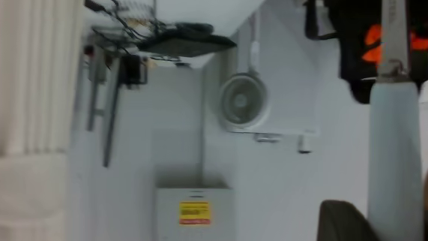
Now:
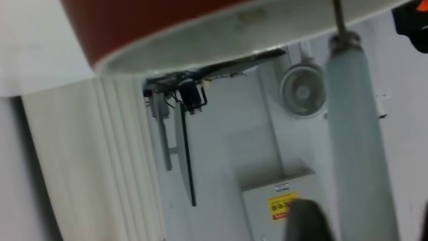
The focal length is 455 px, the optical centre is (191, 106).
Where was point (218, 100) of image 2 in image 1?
[158, 93]
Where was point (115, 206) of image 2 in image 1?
[21, 84]
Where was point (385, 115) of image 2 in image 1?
[309, 152]
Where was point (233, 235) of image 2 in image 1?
[135, 230]
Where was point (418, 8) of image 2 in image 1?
[364, 57]
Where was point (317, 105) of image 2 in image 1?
[250, 116]
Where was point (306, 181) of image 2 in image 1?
[222, 195]
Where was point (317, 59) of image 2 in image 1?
[262, 77]
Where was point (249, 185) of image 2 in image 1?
[165, 184]
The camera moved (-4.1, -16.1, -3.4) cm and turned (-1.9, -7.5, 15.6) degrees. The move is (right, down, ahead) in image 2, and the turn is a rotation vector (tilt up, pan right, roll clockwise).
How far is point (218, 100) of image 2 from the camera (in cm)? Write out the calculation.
Match in image 1: (158, 93)
Lens distortion: small
With the camera's turn undone = (158, 93) rotated by (1.9, 7.5, -15.6) degrees = (213, 79)
Disparity in y = 79 - 100 = -21 px
Pixels from centre = 79 - 106 = -27 px
Depth = (focal length * move down - pixels from centre * move ahead) / disparity = (455 * (-16.1) - (-27) * (-3.4)) / (-21) = (-7325.5 - 91.8) / (-21) = -7417.3 / (-21) = 353.2 cm
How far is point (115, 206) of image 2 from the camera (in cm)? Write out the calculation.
Match in image 1: (21, 84)
Lens distortion: small
With the camera's turn undone = (21, 84) rotated by (1.9, 7.5, -15.6) degrees = (84, 107)
Disparity in y = 107 - 206 = -99 px
Pixels from centre = 107 - 106 = 1 px
Depth = (focal length * move down - pixels from centre * move ahead) / disparity = (455 * (-16.1) - 1 * (-3.4)) / (-99) = (-7325.5 - (-3.4)) / (-99) = -7322.1 / (-99) = 74.0 cm
